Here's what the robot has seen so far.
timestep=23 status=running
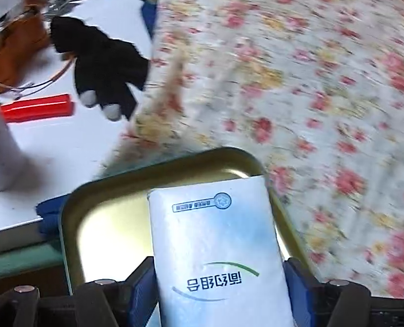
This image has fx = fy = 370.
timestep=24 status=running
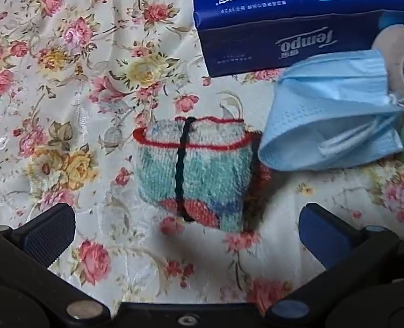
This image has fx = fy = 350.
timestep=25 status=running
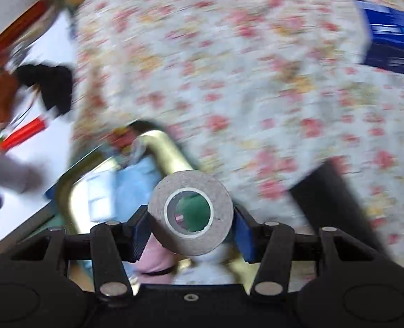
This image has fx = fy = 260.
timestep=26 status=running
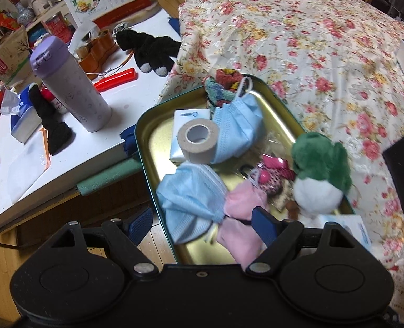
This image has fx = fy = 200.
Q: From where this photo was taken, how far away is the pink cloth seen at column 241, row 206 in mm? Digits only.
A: 181
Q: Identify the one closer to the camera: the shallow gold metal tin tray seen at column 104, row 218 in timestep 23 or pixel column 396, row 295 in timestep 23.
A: pixel column 396, row 295 in timestep 23
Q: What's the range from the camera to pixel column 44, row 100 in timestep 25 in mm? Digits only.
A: 430
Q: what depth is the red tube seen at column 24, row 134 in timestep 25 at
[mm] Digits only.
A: 413
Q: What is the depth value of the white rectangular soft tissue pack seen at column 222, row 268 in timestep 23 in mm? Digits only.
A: 127
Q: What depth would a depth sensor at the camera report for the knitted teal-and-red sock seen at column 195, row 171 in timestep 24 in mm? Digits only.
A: 157
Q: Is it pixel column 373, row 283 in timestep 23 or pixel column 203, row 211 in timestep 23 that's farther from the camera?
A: pixel column 373, row 283 in timestep 23
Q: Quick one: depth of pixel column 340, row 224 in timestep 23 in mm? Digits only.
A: 289
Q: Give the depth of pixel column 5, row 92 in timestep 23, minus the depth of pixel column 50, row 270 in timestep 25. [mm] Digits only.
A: 397
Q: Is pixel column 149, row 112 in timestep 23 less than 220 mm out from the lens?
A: No.
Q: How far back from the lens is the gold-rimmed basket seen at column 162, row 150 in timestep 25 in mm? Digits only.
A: 375
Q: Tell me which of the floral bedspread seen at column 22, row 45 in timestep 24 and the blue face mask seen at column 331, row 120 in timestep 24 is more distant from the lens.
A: floral bedspread
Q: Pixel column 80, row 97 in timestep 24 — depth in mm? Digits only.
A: 226
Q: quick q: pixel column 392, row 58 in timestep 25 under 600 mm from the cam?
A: Yes.
